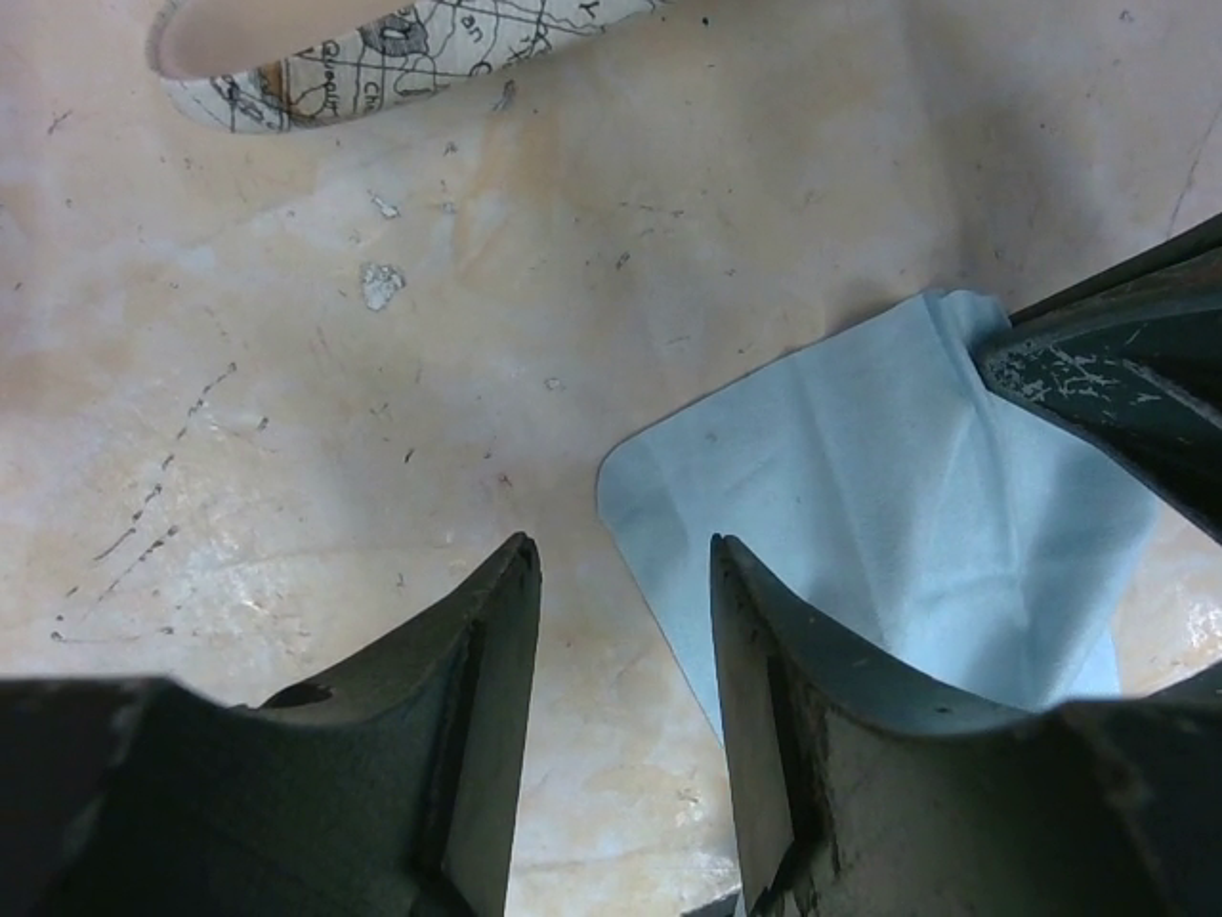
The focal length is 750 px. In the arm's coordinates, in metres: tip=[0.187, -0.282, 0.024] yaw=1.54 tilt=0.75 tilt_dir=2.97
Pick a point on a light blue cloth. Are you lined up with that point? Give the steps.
Light blue cloth: pixel (936, 516)
Where the gripper would land if it went straight down: (618, 541)
Error right in the picture ≈ 0.074 m
Error up in the picture ≈ 0.002 m
Picture right, in the arm's axes = (cos(yaw), sin(yaw)) = (cos(1.54), sin(1.54)) = (0.031, 1.000)
Picture up, in the arm's axes = (-sin(yaw), cos(yaw)) = (-1.000, 0.031)
Move = error right · picture right + error up · picture up = 0.074 · (0.031, 1.000) + 0.002 · (-1.000, 0.031) = (0.000, 0.074) m
Goal = tip + move = (0.187, -0.282) + (0.000, 0.074) = (0.187, -0.208) m
Length of the move = √(0.000² + 0.074²) = 0.074 m
Lined up (within 0.02 m)? 0.074 ≥ 0.02, so no
